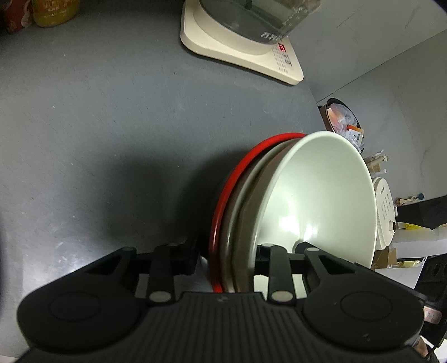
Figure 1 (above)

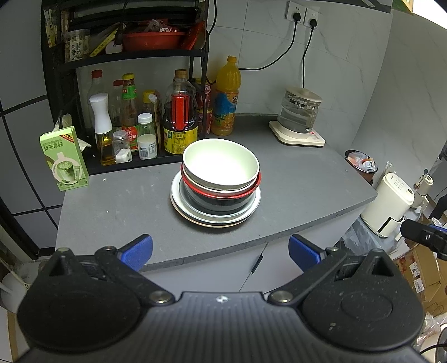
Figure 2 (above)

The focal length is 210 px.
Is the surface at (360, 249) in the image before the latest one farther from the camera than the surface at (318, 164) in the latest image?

no

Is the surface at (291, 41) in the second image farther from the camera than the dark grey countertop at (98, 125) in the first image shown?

yes

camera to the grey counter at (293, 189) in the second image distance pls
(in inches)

22

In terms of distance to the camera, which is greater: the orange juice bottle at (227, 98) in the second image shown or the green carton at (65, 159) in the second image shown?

orange juice bottle

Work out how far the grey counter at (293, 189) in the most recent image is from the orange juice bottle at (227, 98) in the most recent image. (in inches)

14

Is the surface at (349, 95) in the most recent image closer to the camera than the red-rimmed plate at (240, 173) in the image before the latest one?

no

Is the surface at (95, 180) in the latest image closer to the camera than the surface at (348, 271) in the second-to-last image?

no

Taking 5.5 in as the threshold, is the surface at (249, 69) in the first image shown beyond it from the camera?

yes

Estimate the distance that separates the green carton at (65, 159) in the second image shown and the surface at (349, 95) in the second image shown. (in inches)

50

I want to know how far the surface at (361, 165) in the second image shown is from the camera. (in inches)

38

